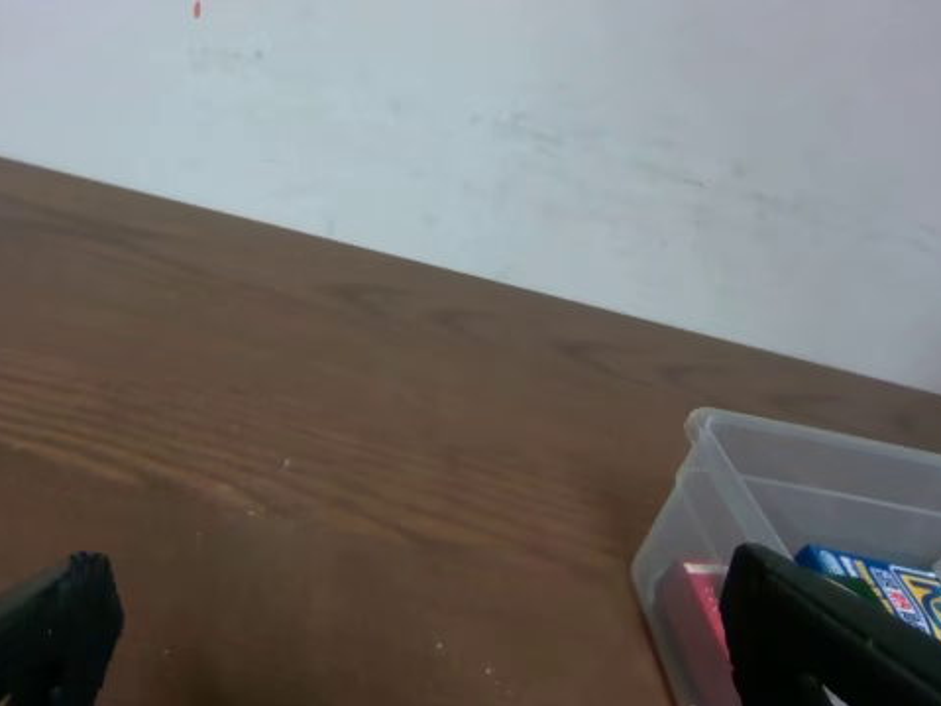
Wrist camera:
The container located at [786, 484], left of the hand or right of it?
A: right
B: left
A

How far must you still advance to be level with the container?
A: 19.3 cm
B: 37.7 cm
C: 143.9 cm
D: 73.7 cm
A

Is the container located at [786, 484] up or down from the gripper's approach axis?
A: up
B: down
B

